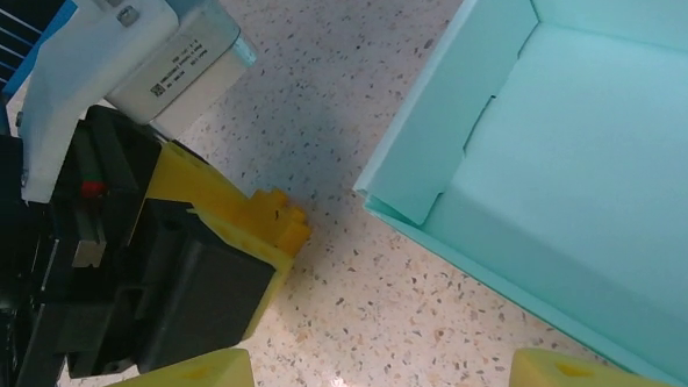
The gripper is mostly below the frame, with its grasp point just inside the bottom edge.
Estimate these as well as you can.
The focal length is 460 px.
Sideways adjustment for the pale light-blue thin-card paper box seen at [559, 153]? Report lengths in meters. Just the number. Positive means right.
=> +0.066
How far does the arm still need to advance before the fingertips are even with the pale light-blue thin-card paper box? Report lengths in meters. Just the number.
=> 0.089
